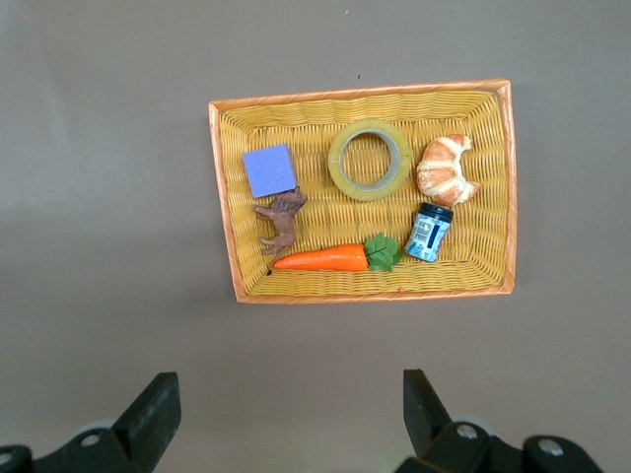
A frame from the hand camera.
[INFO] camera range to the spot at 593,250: 56.8 cm
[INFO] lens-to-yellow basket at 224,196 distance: 51.8 cm
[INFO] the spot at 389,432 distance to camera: 63.6 cm
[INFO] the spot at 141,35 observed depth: 55.6 cm
